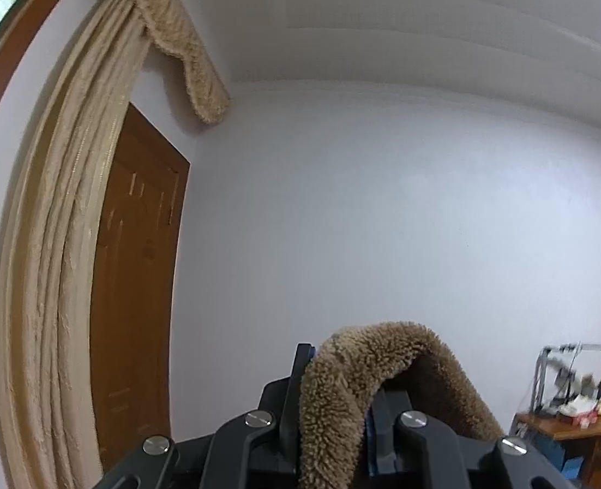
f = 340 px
The spot at x=315, y=58 closer than 4 m to the lens? yes
I'd like the distance from the camera to the spot at x=107, y=247. 1.30 m
Is the spot at x=184, y=324 located more distant from the camera compared to the spot at x=66, y=270? yes
